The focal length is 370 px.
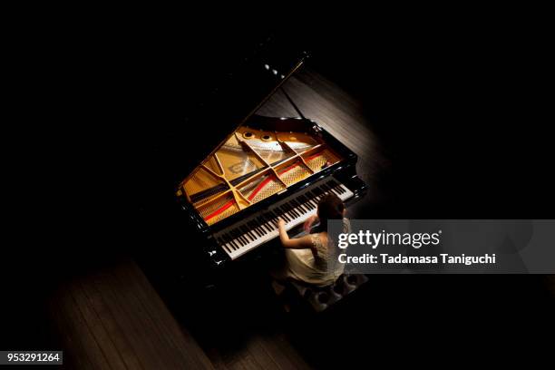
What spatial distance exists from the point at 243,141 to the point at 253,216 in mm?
755

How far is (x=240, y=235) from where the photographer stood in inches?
116

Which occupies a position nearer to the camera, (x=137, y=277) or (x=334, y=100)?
(x=137, y=277)

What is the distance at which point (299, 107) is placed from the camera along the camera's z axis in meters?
5.32

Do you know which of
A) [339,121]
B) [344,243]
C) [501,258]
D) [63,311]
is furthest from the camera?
[339,121]

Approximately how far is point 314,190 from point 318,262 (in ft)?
2.52

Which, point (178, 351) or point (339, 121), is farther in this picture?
point (339, 121)

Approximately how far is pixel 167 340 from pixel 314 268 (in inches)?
54.7

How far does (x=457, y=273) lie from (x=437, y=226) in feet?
1.85

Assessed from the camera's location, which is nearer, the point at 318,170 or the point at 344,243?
the point at 344,243

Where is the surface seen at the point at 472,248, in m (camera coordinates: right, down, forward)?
(2.02, 0.65, 3.81)

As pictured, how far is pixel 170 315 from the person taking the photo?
3.17m

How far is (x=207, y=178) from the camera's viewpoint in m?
3.11

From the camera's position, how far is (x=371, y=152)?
4.79 m

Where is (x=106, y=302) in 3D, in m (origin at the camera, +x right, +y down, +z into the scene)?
(-1.50, 1.03, 3.23)

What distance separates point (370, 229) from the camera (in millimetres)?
3943

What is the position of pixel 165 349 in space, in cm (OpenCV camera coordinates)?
(-91, 134, 301)

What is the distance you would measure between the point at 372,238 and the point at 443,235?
31.1 inches

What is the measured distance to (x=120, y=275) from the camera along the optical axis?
3404mm

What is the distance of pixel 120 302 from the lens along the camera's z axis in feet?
10.6

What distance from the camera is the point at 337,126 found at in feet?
16.7

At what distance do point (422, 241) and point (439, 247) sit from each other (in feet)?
0.56

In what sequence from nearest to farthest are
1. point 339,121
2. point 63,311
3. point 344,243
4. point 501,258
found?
1. point 344,243
2. point 63,311
3. point 501,258
4. point 339,121
